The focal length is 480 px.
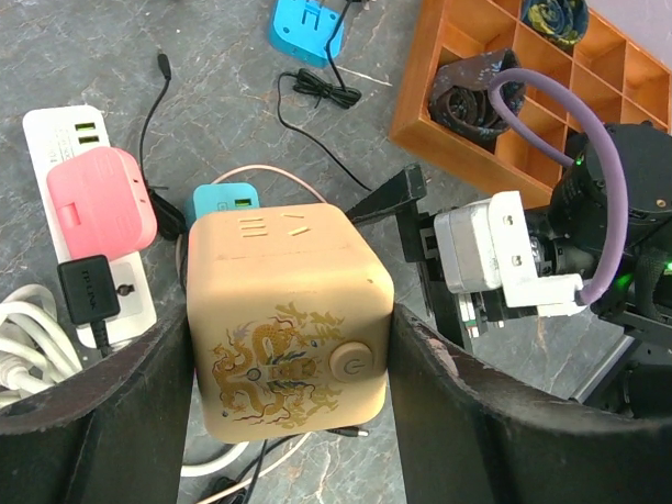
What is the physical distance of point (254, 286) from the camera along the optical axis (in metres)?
0.119

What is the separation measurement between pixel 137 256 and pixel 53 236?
0.170ft

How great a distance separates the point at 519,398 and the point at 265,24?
1.370 feet

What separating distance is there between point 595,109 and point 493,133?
0.229 m

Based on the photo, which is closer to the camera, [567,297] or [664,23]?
[567,297]

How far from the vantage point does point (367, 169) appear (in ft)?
1.446

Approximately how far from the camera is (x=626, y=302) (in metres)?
0.308

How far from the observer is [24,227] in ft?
0.985

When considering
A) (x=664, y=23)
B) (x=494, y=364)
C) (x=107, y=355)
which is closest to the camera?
(x=107, y=355)

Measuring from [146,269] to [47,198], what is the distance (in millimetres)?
81

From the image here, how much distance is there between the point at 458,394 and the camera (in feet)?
0.266

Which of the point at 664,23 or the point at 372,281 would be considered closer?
the point at 372,281

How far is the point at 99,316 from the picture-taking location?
242 millimetres

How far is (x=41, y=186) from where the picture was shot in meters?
0.282

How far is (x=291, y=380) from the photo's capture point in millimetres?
130

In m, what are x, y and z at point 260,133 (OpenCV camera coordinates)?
(-0.064, -0.100, 0.396)

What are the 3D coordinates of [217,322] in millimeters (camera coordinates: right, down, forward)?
(-31, 18, 120)

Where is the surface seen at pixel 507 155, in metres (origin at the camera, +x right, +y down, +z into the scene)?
(0.183, -0.104, 0.527)

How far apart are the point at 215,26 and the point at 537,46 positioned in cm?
34.3

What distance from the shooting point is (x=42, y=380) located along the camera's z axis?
23.9 centimetres

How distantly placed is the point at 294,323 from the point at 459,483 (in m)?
0.058

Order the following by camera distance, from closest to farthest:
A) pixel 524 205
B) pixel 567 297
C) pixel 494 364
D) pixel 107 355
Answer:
1. pixel 567 297
2. pixel 107 355
3. pixel 494 364
4. pixel 524 205

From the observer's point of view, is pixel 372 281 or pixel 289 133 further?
pixel 289 133
